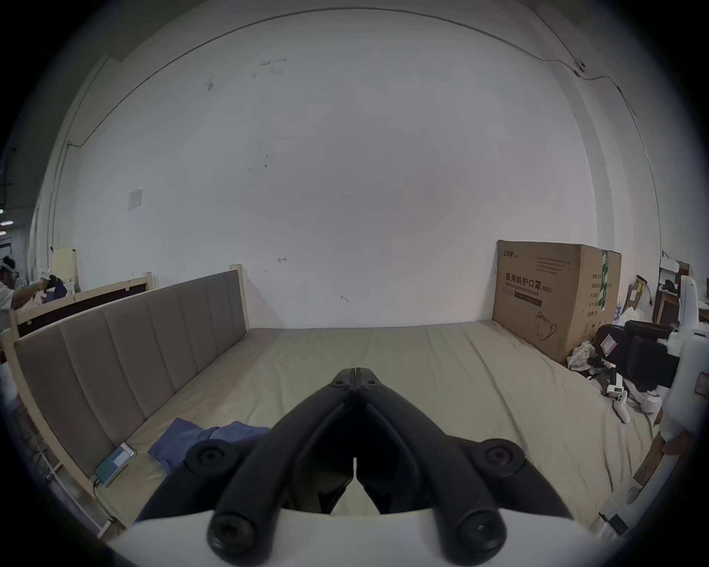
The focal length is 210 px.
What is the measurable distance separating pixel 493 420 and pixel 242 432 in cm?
65.2

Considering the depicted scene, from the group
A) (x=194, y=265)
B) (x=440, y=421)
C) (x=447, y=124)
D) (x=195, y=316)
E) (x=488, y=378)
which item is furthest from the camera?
(x=194, y=265)

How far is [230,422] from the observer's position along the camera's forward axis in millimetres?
420

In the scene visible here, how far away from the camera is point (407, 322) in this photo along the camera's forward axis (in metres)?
1.138

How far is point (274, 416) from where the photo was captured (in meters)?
0.473

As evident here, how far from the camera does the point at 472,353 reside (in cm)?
76.4

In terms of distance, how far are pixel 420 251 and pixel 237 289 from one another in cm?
99.8

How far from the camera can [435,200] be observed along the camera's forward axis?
101.6 centimetres

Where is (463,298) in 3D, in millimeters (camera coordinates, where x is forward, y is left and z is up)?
(1118, -633, -83)

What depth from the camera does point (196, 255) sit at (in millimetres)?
1064

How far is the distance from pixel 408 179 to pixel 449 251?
44.8cm

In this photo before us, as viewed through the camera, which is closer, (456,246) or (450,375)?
(450,375)

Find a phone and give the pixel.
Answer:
[115, 463]

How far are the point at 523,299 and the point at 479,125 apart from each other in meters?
1.073

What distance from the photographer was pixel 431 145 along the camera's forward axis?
3.124 ft

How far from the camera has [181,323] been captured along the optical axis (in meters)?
0.579

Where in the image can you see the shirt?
[175, 442]

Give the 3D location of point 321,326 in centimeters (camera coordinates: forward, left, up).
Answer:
(114.2, 18.8, -23.1)
